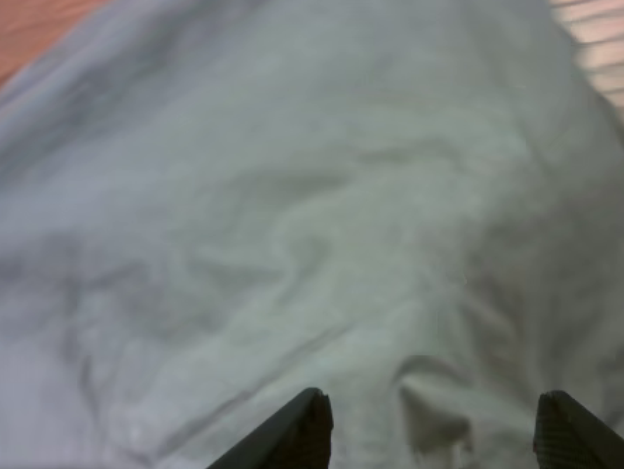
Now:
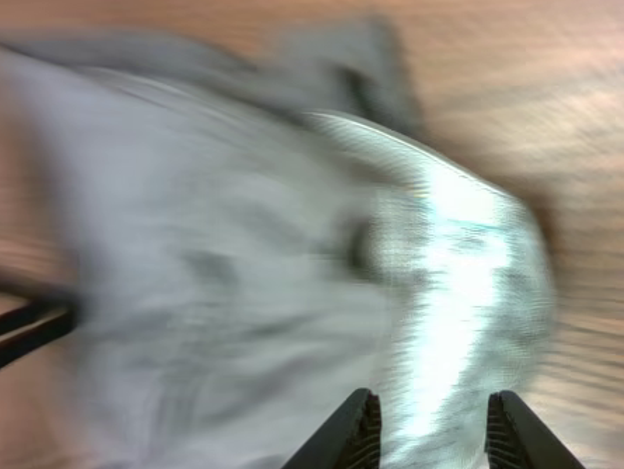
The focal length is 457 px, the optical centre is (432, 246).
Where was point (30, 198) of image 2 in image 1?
out of view
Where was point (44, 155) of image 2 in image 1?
out of view
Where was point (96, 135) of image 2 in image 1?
out of view
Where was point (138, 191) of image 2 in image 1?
out of view
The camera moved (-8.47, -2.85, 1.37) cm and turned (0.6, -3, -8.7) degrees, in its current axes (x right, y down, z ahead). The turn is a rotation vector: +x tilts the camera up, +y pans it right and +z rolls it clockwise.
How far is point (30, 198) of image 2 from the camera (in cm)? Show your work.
Match in image 1: out of view, so can't triangulate
Depth by eye ≈ 32.8 cm
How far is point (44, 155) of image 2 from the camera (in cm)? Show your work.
Match in image 1: out of view, so can't triangulate
Depth by eye ≈ 31.7 cm
